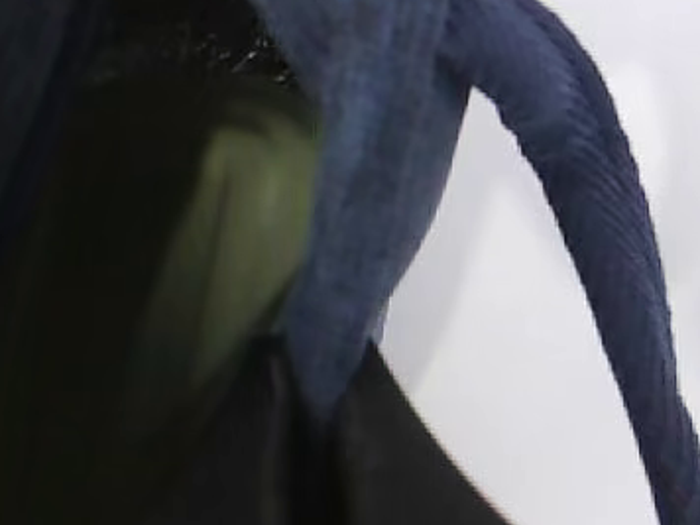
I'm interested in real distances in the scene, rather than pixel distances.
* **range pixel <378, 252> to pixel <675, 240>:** 22.9 centimeters.
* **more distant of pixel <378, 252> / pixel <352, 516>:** Pixel <378, 252>.
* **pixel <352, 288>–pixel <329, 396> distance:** 1.2 centimeters.
